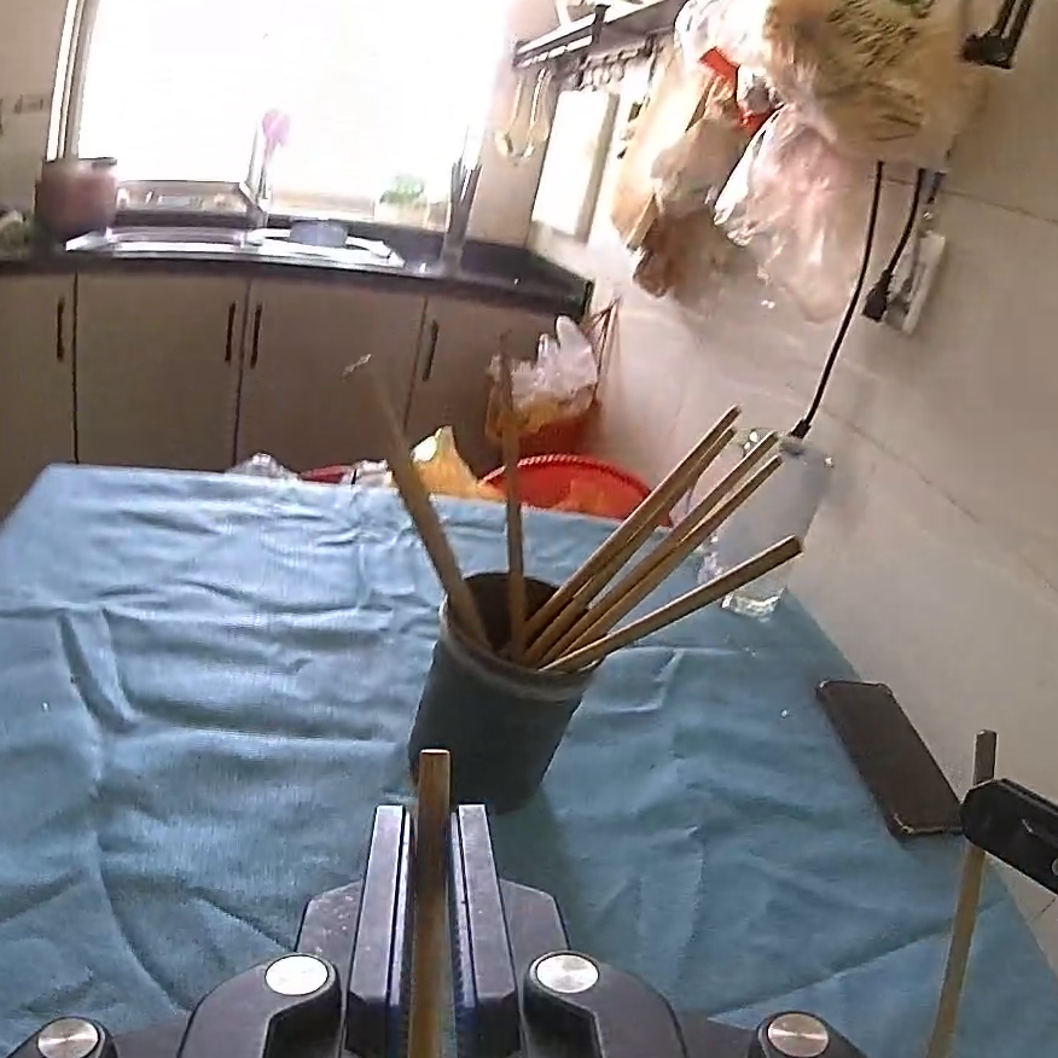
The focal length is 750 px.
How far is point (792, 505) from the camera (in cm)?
56.7
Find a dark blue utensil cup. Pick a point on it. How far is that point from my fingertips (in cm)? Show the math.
Where the fingertips would meet: at (430, 829), depth ≈ 13.1 cm
Dark blue utensil cup: at (496, 714), depth ≈ 33.6 cm
Ahead = object depth − fingertip depth = 33.6 − 13.1 = 20.5 cm
Right of the fingertips ≈ 3.0 cm
Down from the fingertips ≈ 0.1 cm
Distance = √(ahead² + right² + down²) = √(20.5² + 3.0² + 0.1²) = 20.7 cm
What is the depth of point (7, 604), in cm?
43.4
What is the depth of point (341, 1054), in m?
0.072
